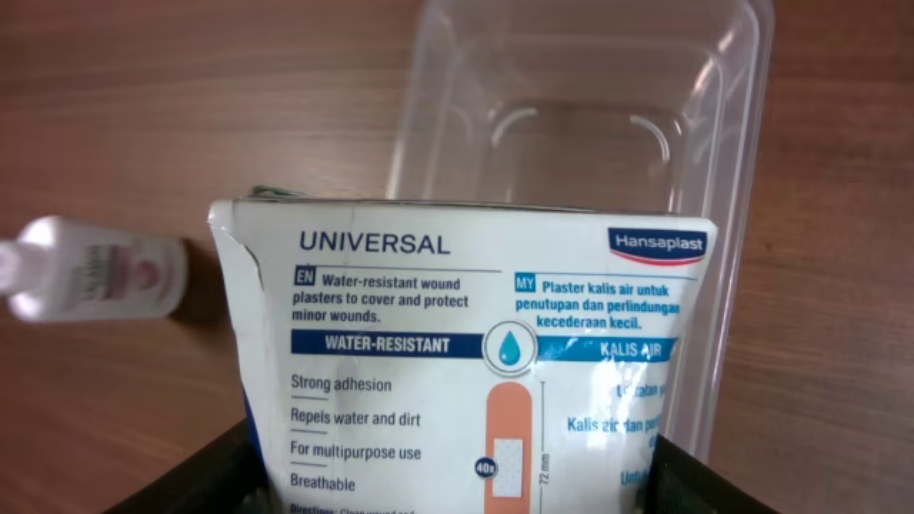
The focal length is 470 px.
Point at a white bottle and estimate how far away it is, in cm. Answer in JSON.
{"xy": [83, 271], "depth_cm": 26.9}
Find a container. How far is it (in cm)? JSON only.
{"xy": [586, 99], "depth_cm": 27.3}
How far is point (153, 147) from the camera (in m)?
0.367
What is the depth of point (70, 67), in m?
0.402
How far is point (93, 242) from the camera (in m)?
0.274
